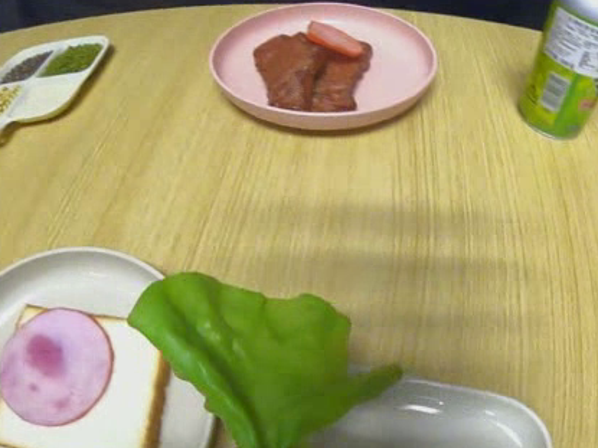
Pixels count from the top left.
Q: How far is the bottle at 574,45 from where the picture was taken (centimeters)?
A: 28.1
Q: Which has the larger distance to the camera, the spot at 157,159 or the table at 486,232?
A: spot at 157,159
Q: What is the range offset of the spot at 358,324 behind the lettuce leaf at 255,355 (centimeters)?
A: 11.8
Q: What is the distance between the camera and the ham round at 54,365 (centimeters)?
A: 23.3
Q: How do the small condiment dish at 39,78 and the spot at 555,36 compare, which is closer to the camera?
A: spot at 555,36
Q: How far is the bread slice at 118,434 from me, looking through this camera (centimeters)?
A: 21.4
